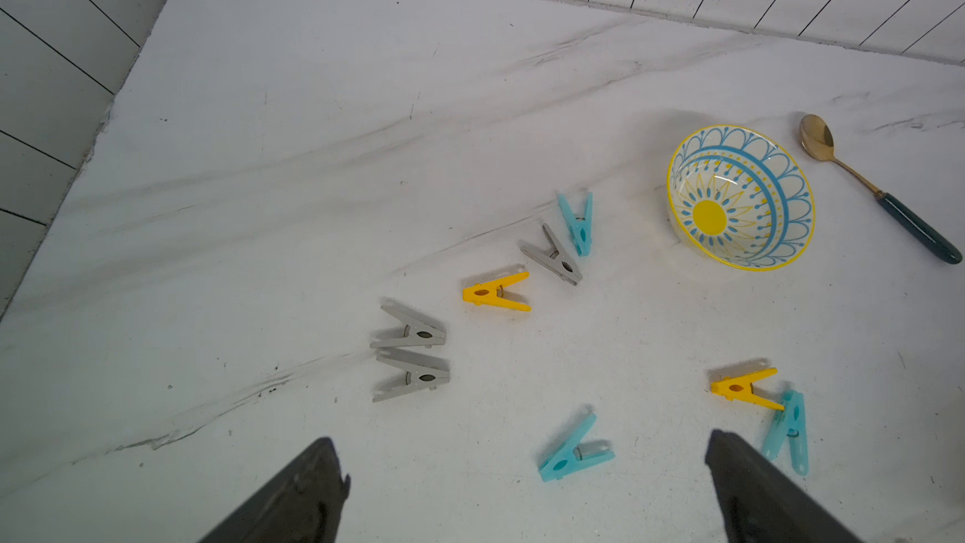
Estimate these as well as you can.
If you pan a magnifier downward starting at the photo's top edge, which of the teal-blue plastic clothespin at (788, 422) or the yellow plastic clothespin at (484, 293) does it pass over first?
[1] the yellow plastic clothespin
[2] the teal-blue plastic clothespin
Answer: 1
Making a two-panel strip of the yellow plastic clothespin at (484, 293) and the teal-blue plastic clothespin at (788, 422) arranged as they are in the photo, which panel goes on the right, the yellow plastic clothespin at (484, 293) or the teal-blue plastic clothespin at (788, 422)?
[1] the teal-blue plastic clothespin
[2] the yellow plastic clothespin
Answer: 1
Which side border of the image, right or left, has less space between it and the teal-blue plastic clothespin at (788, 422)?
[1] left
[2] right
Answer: 2
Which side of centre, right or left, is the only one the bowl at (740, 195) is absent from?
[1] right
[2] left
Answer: 2
